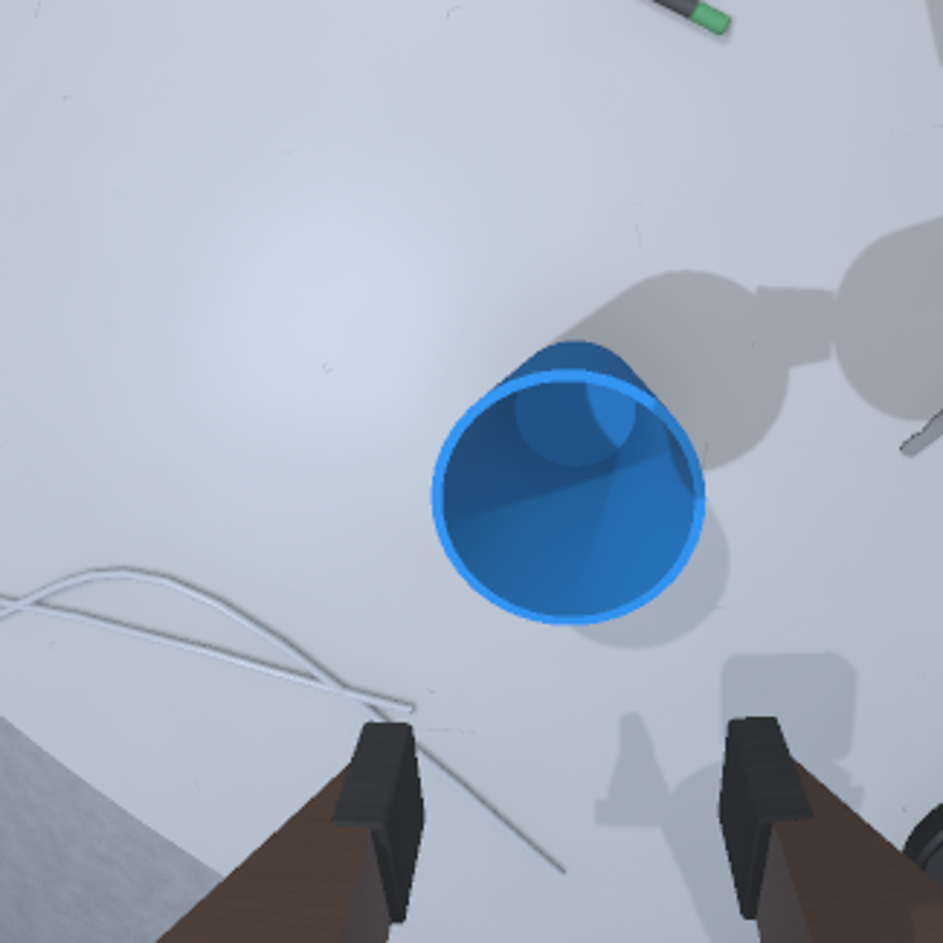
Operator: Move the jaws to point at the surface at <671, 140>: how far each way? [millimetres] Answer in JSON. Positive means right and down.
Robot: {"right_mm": 39, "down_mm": -112}
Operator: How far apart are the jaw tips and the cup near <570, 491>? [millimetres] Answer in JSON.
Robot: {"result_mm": 185}
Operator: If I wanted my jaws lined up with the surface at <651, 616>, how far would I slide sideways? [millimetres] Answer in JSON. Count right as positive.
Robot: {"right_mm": 36}
